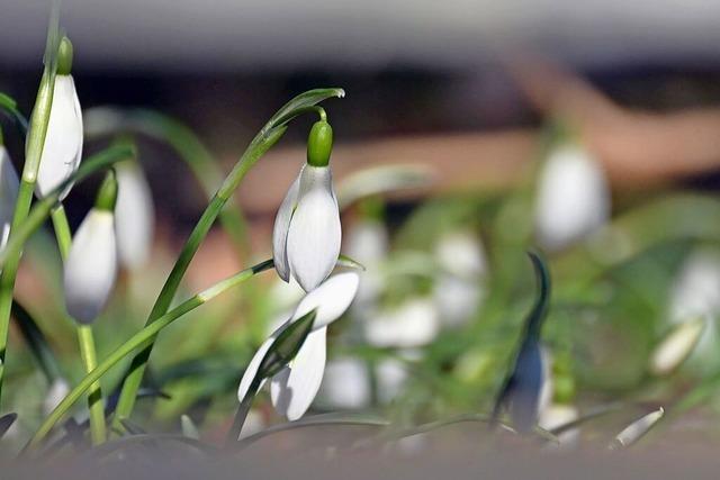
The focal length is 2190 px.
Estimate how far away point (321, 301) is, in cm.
30.3
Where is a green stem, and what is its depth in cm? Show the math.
Pixel: (204, 227)
Endpoints: (113, 426), (305, 92)
Apparent size = sqrt((305 - 113)**2 + (426 - 92)**2) = 385 px
True size ~ 5.4 cm
Depth = focal length * true size / apparent size = 2190 * 5.4 / 385 = 30.7 cm
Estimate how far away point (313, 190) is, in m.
0.305
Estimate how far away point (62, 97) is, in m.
0.311
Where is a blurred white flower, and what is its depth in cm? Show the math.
Pixel: (311, 352)
Endpoints: (275, 407), (347, 272)
Apparent size = sqrt((347 - 275)**2 + (407 - 272)**2) = 153 px
True size ~ 2.2 cm
Depth = focal length * true size / apparent size = 2190 * 2.2 / 153 = 31.5 cm
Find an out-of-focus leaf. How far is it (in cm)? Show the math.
Pixel: (317, 424)
Endpoints: (237, 442), (386, 419)
Apparent size = sqrt((386 - 237)**2 + (442 - 419)**2) = 151 px
True size ~ 2.2 cm
Depth = focal length * true size / apparent size = 2190 * 2.2 / 151 = 31.9 cm
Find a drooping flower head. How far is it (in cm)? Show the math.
Pixel: (308, 218)
Endpoints: (302, 286), (322, 119)
Apparent size = sqrt((322 - 302)**2 + (286 - 119)**2) = 168 px
True size ~ 2.3 cm
Depth = focal length * true size / apparent size = 2190 * 2.3 / 168 = 30.0 cm
